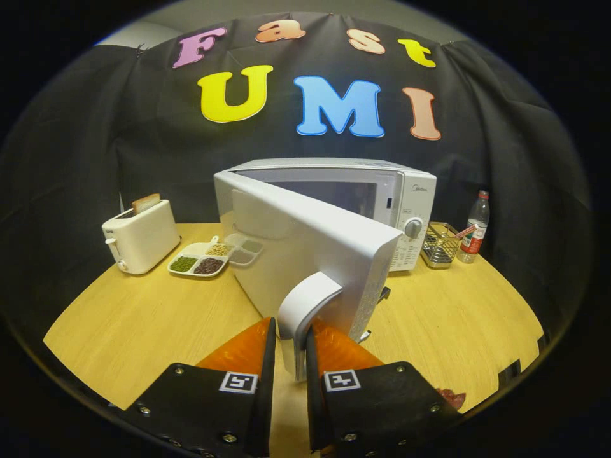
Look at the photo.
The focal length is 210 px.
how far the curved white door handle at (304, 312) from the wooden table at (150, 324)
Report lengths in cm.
34.7 centimetres.

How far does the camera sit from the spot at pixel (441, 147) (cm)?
68.4 centimetres.

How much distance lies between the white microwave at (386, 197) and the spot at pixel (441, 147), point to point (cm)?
65.1 centimetres.

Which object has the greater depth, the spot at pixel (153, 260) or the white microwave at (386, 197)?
The spot at pixel (153, 260).

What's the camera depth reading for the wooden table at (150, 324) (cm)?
26.1 centimetres.

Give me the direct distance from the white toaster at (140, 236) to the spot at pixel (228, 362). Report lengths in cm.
48.0 centimetres.

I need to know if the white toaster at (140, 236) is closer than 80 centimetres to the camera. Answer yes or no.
Yes.

